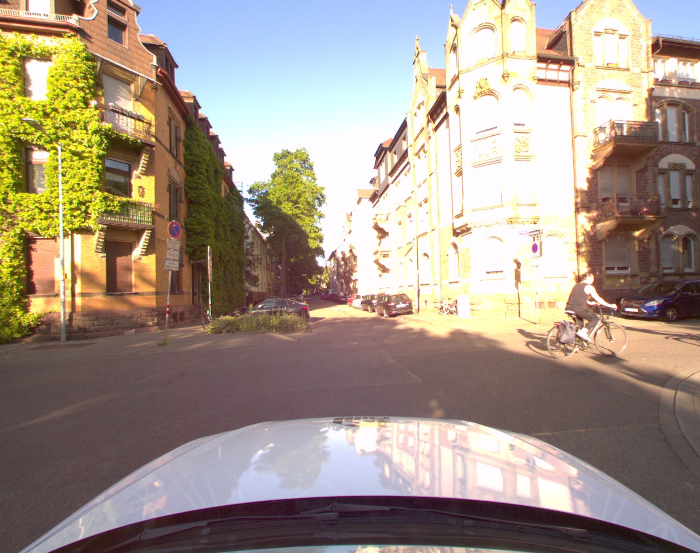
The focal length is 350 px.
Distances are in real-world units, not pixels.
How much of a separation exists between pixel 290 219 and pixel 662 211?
92.0 ft

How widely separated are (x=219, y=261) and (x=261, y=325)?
13.1 metres

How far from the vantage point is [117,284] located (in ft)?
46.7

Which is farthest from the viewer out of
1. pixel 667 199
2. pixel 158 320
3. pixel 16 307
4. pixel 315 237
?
pixel 315 237

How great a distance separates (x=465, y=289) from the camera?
18.3m

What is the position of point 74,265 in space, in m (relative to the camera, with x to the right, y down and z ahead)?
(-10.21, -0.38, 13.10)

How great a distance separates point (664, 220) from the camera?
17836 millimetres

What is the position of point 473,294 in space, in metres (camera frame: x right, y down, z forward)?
(6.26, 0.89, 17.26)

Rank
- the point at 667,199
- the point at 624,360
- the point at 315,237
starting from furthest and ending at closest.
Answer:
the point at 315,237 → the point at 667,199 → the point at 624,360

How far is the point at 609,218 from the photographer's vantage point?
16190 mm

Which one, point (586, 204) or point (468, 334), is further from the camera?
point (586, 204)

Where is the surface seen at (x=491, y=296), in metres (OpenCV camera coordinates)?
(6.95, 0.98, 16.75)

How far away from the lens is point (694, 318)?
1332 centimetres

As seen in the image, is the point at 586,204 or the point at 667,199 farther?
the point at 667,199

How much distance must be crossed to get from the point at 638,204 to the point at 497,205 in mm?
7676

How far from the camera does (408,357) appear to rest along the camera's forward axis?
290 inches

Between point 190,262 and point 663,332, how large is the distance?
67.3ft

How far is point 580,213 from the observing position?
16.8 meters

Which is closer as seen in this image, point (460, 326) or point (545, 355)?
point (545, 355)

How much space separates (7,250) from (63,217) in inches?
81.4

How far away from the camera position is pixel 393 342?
940 centimetres

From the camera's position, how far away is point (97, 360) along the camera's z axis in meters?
8.81

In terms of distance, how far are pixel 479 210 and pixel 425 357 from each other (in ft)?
38.9
